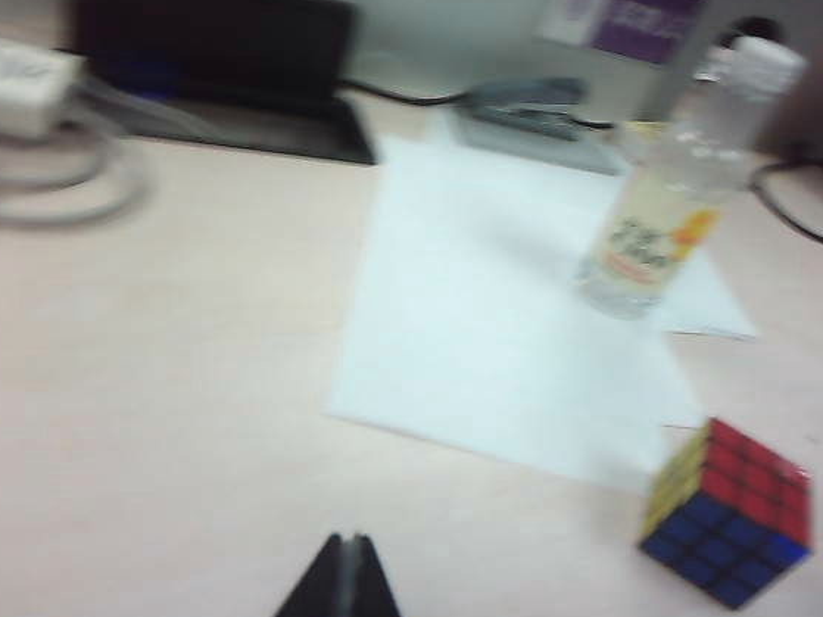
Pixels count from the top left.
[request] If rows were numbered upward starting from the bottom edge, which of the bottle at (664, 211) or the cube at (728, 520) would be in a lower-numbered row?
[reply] The cube.
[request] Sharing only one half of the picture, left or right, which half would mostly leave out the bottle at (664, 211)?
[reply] Left.
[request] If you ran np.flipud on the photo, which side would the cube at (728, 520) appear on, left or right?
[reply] Right.
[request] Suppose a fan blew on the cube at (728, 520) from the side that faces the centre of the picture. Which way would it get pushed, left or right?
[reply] Right.
